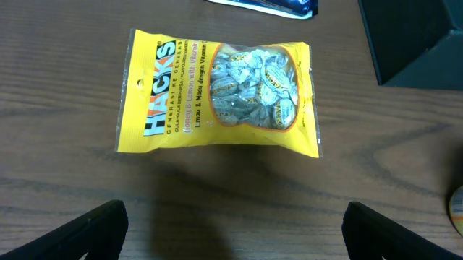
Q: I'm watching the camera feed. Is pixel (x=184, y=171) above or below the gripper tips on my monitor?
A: Above
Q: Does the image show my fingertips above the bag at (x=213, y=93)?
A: No
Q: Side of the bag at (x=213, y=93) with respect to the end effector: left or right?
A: Left
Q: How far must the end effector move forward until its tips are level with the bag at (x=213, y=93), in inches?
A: 4.3 in
